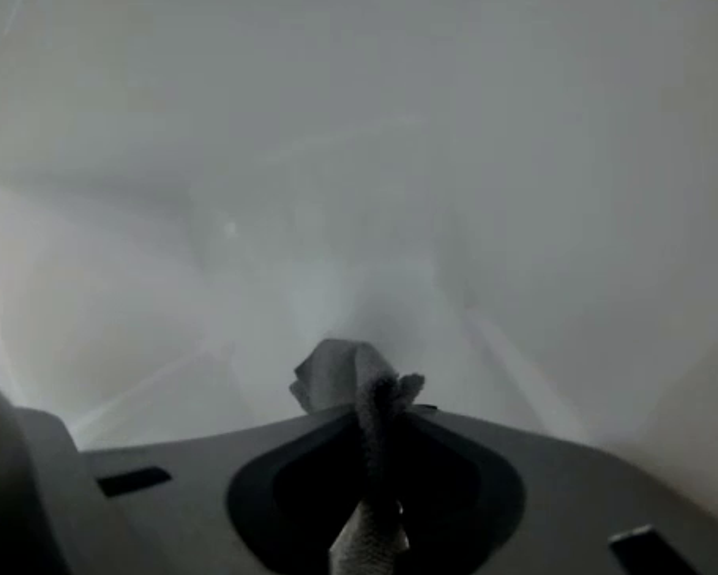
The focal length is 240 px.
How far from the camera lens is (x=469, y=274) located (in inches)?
5.72

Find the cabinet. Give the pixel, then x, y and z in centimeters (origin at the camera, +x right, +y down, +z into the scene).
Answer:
(428, 139), at (4.3, -9.5, 13.4)

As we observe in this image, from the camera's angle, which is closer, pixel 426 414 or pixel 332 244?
pixel 426 414

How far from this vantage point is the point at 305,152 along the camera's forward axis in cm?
14.8

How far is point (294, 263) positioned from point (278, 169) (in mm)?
66

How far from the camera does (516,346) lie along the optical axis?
5.73 inches

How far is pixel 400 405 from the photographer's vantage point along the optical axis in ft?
0.314

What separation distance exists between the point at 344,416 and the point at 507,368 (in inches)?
5.11

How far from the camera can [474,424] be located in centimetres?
7.4

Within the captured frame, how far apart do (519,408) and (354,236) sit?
0.182 metres

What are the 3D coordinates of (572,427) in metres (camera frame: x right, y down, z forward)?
(0.180, 0.122, 0.141)

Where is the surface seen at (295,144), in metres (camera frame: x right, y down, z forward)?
(-0.045, -0.097, 0.148)

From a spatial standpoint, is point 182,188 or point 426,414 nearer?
point 426,414

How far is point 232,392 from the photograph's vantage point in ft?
0.627

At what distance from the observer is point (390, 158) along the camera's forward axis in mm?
141

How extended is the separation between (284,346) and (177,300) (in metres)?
0.108

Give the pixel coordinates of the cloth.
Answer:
(338, 368)

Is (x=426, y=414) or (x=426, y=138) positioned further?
(x=426, y=138)

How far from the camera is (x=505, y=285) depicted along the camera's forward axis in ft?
0.461
